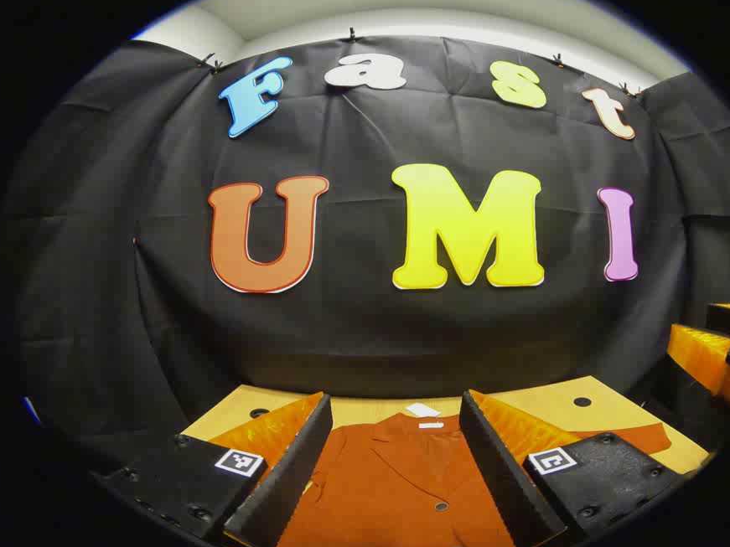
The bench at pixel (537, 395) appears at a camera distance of 0.561 m.
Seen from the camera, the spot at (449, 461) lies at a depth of 0.360 m.
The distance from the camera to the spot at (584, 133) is 0.482 m.
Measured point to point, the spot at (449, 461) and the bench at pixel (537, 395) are 0.387 m apart.
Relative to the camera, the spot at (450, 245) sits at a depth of 0.539 m.
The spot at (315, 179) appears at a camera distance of 0.603 m.
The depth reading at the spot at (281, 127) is 0.625 m.
